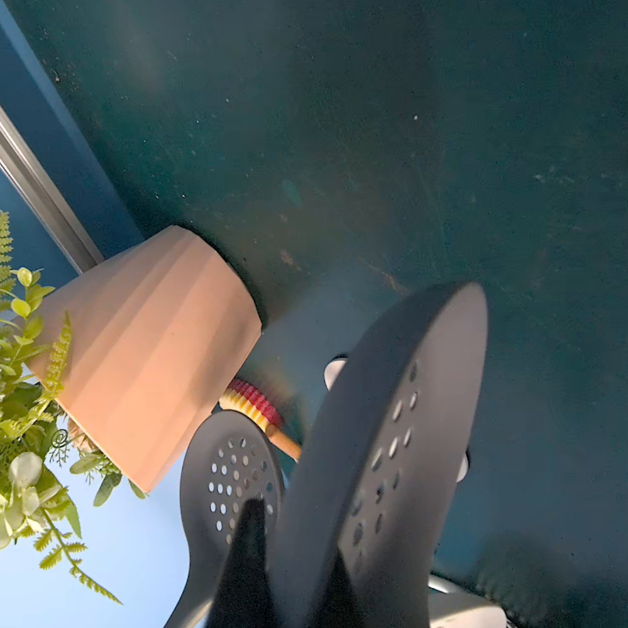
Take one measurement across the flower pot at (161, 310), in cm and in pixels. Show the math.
Actual span ≈ 18.0 cm
Edge pixels: (72, 417), (232, 270)
Span in pixels = √((232 - 72)² + (417 - 270)²) = 217 px
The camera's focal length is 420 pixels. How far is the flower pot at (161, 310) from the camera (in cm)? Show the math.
Distance from the camera = focal length · actual span / span in pixels = 420 · 18.0 / 217 = 34.8 cm
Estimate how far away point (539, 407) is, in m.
0.24
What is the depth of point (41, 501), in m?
0.31
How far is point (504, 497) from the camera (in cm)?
32.8
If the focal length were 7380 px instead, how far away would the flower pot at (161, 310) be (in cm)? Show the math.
Distance from the camera = focal length · actual span / span in pixels = 7380 · 18.0 / 217 = 612.2 cm
